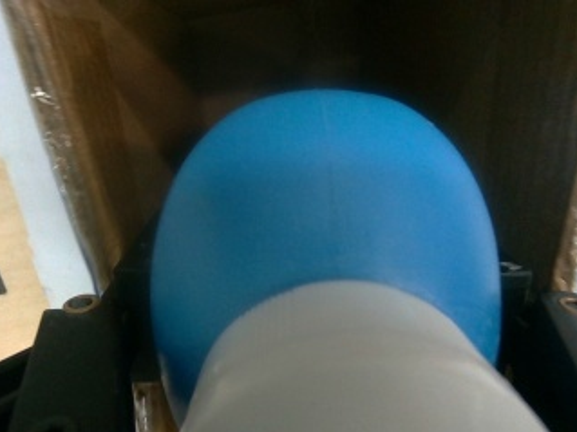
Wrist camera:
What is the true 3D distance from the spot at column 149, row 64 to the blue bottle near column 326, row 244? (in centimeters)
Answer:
roughly 9.0 cm
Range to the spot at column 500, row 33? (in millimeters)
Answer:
roughly 93 mm
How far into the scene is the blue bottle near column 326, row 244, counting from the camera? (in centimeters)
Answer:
roughly 6.6 cm
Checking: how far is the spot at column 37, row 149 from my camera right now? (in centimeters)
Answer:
roughly 21.6 cm
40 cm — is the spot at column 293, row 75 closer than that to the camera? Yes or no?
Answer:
yes
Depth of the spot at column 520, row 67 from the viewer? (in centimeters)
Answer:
roughly 8.8 cm
